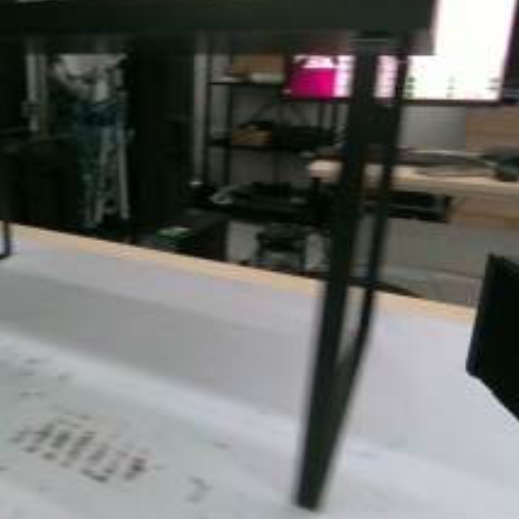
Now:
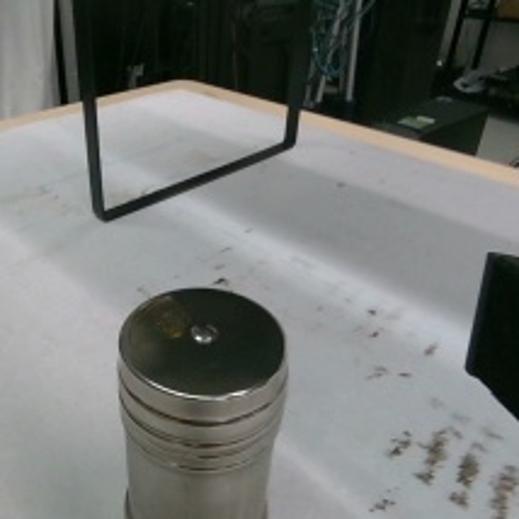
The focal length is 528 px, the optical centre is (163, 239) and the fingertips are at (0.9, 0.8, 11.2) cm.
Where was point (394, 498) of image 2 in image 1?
[6, 465]
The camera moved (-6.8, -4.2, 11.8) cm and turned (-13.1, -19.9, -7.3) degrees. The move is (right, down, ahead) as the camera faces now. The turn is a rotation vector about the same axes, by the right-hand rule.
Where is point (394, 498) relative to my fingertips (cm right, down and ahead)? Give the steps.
Same point in image 1: (6, 465)
Lens distortion: small
Corrected for the turn = (6, 465) rotated by (13.1, 19.9, 7.3) degrees = (181, 317)
Shift in x = 181 - 394 = -213 px
Pixels from centre = 181 - 163 = 18 px
Depth = (focal length * move right - pixels from centre * move ahead) / shift = (528 * (-6.8) - 18 * 11.8) / (-213) = (-3590.4 - 212.4) / (-213) = -3802.8 / (-213) = 17.9 cm
Right of the camera = (x - centre x) * depth / focal length = (394 - 163) * 17.9 / 528 = 7.8 cm
Down from the camera = (y - centre y) * depth / focal length = (498 - 239) * 17.9 / 528 = 8.8 cm
From the fingertips = (right, down, depth) - fingertips = (7.8, 8.8, 17.9) - (0.9, 0.8, 11.2) = (6.9, 8.0, 6.7) cm
Is that point where the fingertips would close? no
